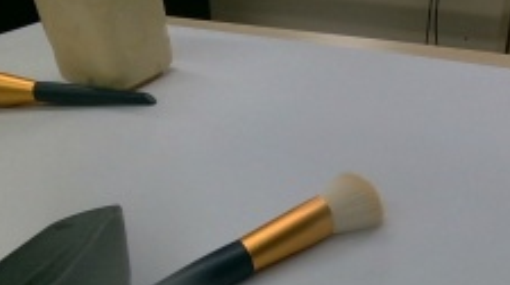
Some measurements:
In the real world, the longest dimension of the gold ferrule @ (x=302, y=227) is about 1.7 inches.
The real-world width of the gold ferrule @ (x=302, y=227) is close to 0.7 inches.
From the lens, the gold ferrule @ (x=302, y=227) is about 9.3 inches away.
